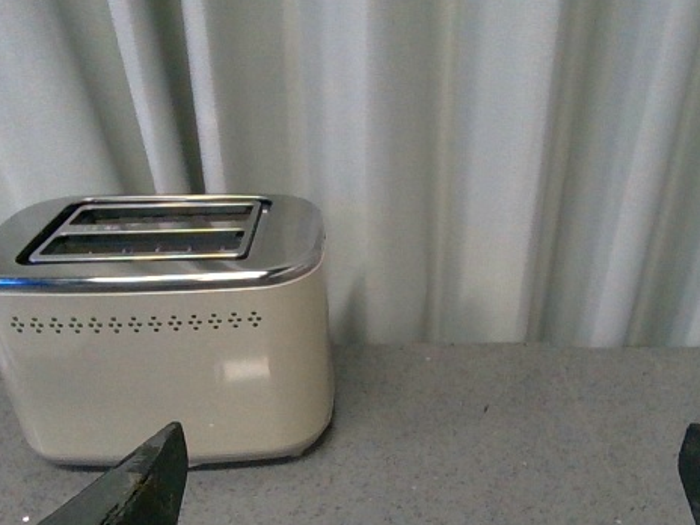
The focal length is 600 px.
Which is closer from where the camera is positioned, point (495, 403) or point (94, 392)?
point (94, 392)

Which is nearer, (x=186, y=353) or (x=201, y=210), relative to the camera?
(x=186, y=353)

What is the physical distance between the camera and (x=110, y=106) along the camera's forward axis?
569mm

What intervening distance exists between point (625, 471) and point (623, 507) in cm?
4.0

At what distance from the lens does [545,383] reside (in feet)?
1.875

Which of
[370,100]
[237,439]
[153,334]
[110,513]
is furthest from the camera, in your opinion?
[370,100]

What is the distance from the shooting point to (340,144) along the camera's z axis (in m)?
0.577

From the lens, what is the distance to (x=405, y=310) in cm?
65.6

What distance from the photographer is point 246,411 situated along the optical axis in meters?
0.445

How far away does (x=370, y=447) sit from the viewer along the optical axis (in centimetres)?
49.6

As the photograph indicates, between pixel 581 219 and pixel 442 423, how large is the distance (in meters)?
0.258

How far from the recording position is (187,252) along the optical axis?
0.420 m

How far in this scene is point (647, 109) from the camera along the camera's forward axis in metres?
0.525

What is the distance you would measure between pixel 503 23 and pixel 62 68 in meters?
0.377

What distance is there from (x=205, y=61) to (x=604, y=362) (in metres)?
0.478

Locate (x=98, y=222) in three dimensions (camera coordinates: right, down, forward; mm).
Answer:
(-198, -31, 484)

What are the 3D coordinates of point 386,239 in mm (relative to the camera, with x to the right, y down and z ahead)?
(37, -23, 606)

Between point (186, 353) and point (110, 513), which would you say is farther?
point (186, 353)

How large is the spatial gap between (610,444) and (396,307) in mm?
255

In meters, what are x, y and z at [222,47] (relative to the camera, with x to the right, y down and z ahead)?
(-0.111, -0.187, 0.540)

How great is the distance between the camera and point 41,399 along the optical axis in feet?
1.439

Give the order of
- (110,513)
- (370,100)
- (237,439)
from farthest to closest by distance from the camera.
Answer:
(370,100)
(237,439)
(110,513)

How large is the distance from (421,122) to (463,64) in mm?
64
